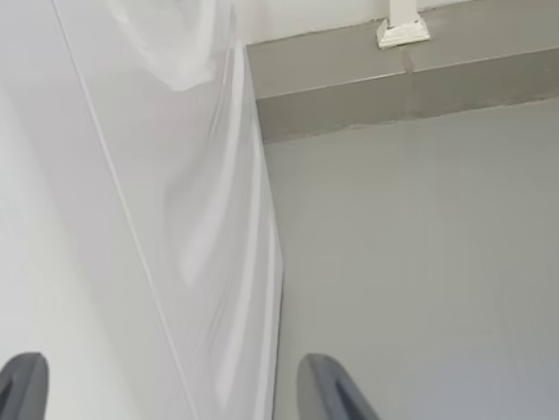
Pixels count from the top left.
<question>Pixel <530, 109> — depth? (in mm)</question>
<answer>About 817 millimeters from the camera.</answer>
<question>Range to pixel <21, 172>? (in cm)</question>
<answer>Around 15.1 centimeters.</answer>
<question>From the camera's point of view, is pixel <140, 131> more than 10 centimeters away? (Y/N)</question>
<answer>Y</answer>
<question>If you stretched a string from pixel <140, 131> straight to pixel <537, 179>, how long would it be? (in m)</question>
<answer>About 0.557 meters.</answer>
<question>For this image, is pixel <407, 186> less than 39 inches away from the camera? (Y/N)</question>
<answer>Y</answer>
